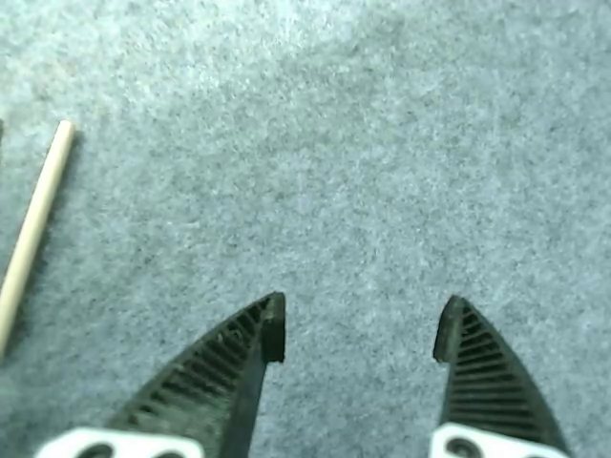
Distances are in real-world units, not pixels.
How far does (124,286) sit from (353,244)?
0.08 metres

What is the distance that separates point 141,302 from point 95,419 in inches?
1.47

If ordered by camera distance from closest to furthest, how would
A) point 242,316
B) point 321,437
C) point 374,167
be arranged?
point 242,316, point 321,437, point 374,167

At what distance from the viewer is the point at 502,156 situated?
182 millimetres

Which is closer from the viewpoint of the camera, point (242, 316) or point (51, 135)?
point (242, 316)

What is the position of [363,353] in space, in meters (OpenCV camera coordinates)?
(0.018, 0.044, 0.152)

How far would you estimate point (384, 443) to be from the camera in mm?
146

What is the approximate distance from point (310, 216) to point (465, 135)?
3.02 inches

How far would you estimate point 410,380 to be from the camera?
0.501ft

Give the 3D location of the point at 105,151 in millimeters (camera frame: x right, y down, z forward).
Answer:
(-74, -29, 155)

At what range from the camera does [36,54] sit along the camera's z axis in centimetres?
15.9

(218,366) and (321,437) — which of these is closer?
(218,366)

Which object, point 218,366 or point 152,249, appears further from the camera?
point 152,249

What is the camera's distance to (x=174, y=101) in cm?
16.4

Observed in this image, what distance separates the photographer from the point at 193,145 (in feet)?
0.53

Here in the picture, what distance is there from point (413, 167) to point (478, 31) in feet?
0.25

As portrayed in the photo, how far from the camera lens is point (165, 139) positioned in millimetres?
159

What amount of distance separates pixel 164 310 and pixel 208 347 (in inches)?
2.00

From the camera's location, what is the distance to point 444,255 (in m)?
0.17

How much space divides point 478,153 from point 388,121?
41 mm

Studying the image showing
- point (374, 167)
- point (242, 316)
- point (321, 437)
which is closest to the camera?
point (242, 316)

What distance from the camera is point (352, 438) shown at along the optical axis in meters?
0.14

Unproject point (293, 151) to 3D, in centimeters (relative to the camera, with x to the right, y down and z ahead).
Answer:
(-0.7, -3.1, 16.7)
